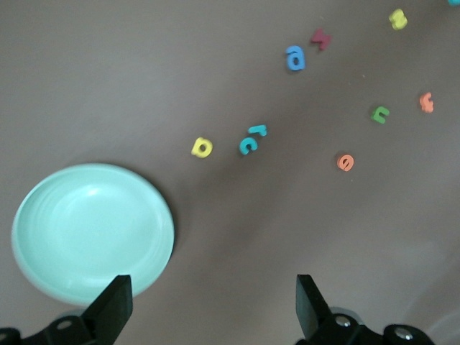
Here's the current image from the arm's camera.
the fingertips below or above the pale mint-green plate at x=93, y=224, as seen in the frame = below
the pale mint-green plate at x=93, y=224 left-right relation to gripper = left
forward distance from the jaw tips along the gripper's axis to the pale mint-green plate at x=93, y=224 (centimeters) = 22
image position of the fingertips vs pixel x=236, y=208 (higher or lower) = lower
